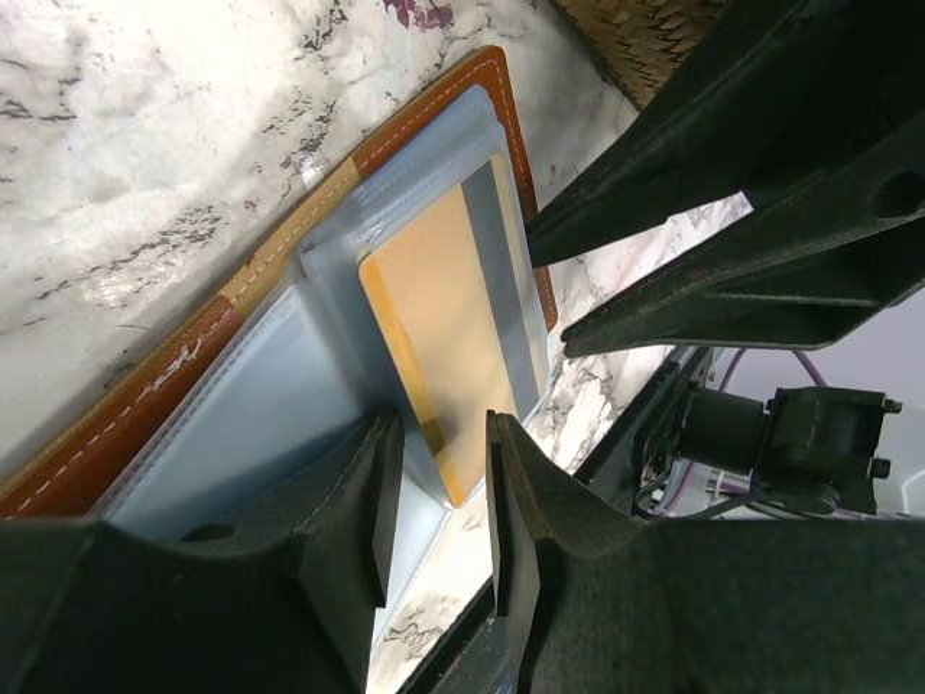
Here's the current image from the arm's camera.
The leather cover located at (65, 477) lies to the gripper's left.
